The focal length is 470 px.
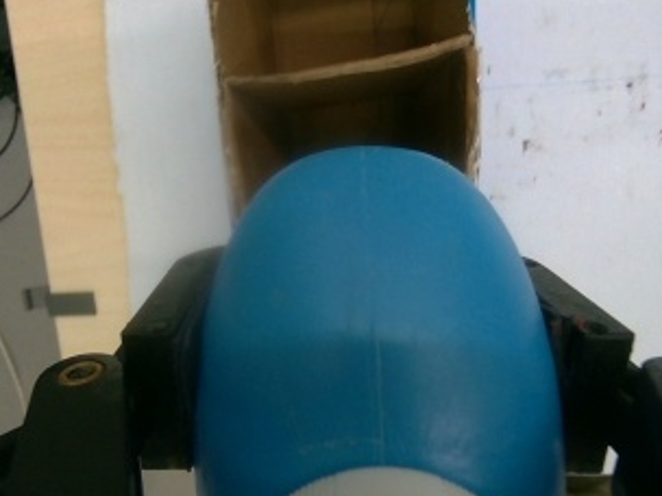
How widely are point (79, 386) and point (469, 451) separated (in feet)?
0.17

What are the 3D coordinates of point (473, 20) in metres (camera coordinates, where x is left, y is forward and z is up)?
(-0.051, 0.174, 0.082)

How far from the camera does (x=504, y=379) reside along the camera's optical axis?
0.220ft

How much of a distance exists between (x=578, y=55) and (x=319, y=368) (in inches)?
13.49

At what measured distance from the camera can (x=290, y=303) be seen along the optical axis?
6.9 centimetres

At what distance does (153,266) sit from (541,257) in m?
0.30

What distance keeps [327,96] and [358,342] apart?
0.22m

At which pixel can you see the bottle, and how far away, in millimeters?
(379,338), 65 millimeters

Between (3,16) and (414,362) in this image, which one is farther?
(3,16)

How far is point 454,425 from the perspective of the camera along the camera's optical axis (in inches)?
2.43

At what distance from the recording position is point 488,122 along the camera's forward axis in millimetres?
335

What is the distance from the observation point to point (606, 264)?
0.35 metres

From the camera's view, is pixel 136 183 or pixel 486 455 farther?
pixel 136 183

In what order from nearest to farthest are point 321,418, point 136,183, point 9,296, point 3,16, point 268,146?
1. point 321,418
2. point 268,146
3. point 136,183
4. point 3,16
5. point 9,296

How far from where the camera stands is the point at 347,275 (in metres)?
0.07

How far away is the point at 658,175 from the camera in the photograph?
0.34 metres

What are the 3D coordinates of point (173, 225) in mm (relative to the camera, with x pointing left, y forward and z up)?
(125, 369, 18)

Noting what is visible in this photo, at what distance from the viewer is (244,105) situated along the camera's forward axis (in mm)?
213
